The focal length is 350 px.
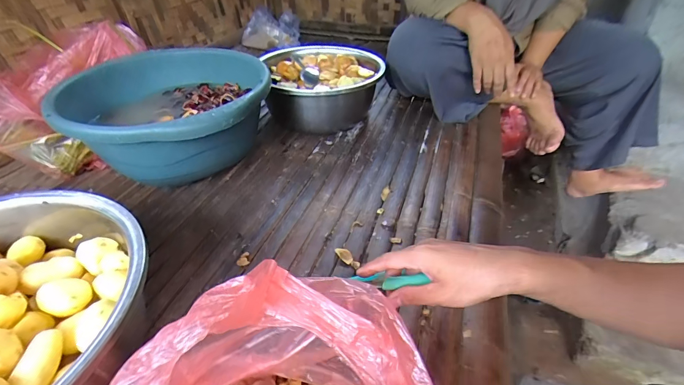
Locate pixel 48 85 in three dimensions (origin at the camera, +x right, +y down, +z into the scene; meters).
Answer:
(-0.533, -0.194, 0.629)

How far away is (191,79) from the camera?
2.432 ft

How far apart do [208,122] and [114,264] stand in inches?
8.69

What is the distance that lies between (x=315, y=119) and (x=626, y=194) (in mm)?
956

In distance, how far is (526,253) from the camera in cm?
33.2

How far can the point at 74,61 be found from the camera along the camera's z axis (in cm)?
64.9

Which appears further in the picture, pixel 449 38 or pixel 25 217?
pixel 449 38

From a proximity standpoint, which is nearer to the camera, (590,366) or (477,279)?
(477,279)

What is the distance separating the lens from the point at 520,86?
0.85 metres

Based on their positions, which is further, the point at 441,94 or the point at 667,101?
the point at 667,101

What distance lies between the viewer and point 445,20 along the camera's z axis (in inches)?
28.22

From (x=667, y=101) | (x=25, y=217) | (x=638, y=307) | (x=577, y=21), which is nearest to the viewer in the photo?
(x=638, y=307)

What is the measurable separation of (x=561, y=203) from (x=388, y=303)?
1.39 metres

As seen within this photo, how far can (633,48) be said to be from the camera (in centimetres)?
83.0

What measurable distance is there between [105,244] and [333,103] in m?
0.45

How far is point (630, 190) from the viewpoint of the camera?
102.6 centimetres

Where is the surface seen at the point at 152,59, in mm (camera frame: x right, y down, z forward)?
(-389, -273, 709)

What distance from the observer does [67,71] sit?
2.116 feet

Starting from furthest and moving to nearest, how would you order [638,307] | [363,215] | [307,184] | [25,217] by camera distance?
[307,184] > [363,215] > [25,217] > [638,307]

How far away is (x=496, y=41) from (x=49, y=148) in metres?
0.86

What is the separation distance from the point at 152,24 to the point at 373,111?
62.9 cm

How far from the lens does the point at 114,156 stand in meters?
0.51

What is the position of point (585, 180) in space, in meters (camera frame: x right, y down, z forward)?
(0.742, -0.036, 1.053)
